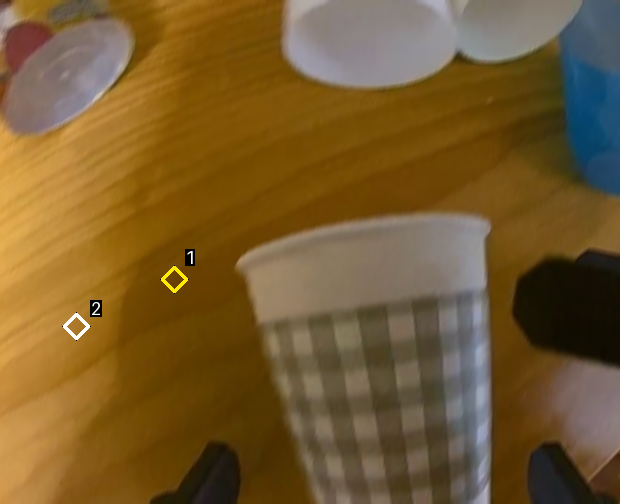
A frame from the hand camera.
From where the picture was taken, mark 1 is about 15.2 centimetres away.
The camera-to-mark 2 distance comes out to 14.2 centimetres.
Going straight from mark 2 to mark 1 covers 4.0 centimetres.
